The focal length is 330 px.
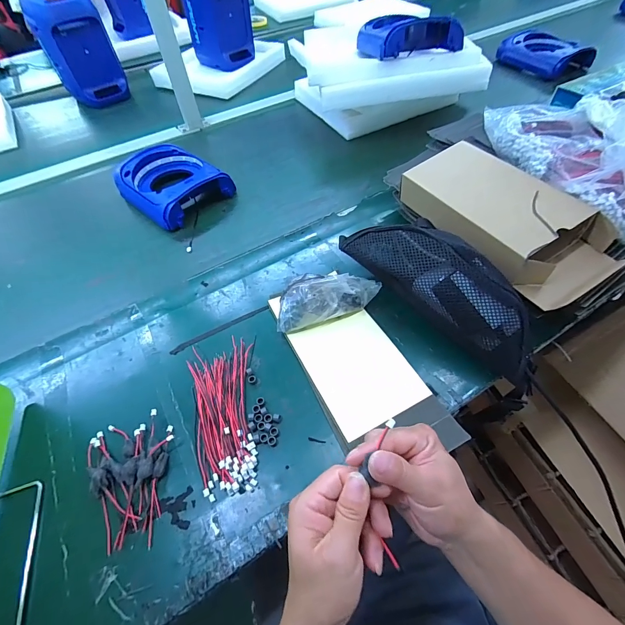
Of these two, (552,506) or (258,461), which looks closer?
(258,461)

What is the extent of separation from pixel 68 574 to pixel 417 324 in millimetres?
475

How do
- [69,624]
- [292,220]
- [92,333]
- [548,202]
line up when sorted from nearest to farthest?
1. [69,624]
2. [548,202]
3. [92,333]
4. [292,220]

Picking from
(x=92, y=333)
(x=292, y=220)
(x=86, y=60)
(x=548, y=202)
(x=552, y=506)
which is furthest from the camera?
(x=86, y=60)

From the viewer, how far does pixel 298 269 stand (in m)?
0.548

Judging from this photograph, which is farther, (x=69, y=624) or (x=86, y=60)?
(x=86, y=60)

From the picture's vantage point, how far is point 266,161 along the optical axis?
794 mm

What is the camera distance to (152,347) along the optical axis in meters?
0.472

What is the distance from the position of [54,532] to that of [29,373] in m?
0.222

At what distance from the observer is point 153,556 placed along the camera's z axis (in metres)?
0.323

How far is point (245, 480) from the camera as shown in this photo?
35.6 centimetres

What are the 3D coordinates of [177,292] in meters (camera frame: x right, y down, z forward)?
(-0.219, -0.033, 0.531)

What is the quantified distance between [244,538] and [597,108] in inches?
26.73

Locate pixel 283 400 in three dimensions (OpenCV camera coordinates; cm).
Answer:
(-3.6, 11.1, 41.2)

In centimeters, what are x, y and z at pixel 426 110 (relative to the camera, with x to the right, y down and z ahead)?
(28.8, -51.1, 82.9)

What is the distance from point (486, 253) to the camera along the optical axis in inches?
17.79

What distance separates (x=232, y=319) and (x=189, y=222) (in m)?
0.259

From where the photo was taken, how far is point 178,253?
0.586 m

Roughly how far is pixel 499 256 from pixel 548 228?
0.201ft

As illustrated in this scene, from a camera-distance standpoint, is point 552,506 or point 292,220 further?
point 552,506

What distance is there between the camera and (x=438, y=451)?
27.0 cm

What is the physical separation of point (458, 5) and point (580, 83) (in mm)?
1015

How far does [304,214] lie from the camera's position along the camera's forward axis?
2.047ft
